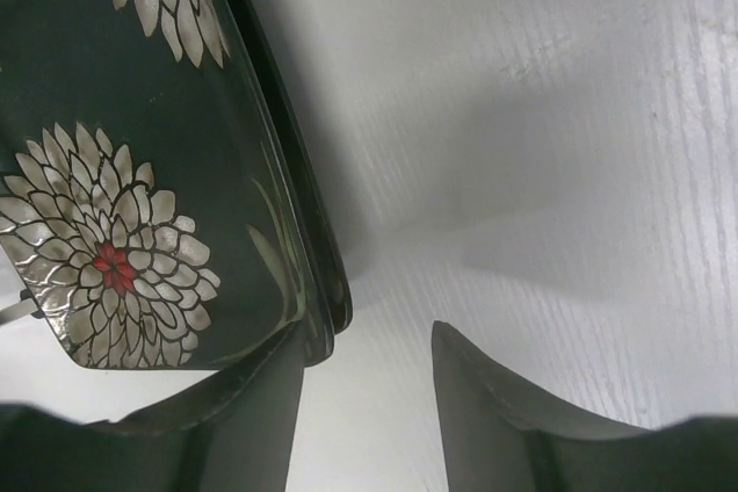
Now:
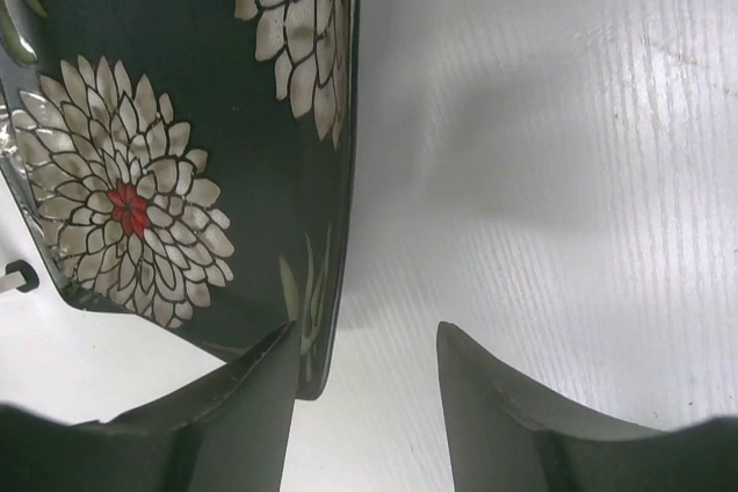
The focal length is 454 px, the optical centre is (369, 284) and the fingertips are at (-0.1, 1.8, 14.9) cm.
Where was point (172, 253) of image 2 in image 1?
[163, 291]
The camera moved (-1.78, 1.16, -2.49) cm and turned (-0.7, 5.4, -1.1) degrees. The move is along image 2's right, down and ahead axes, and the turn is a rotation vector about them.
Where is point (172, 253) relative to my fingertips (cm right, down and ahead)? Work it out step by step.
Same point in image 1: (163, 291)
Lens distortion: small
With the camera's turn undone = (163, 291) rotated by (0.7, -5.4, 1.1) degrees = (109, 281)
Parallax in x = 109 - 172 = -63 px
Pixels from centre = 109 - 369 = -260 px
Depth = (focal length * move right - pixels from centre * move ahead) / parallax = (454 * (-1.78) - (-260) * (-2.49)) / (-63) = (-808.12 - 647.4) / (-63) = -1455.52 / (-63) = 23.1 cm
Right of the camera = (x - centre x) * depth / focal length = (172 - 369) * 23.1 / 454 = -10.0 cm
Down from the camera = (y - centre y) * depth / focal length = (253 - 284) * 23.1 / 454 = -1.6 cm
Offset = (right, down, depth) - fingertips = (-10.0, -1.6, 23.1) - (-0.1, 1.8, 14.9) = (-9.9, -3.4, 8.2) cm
Between the fingers? no
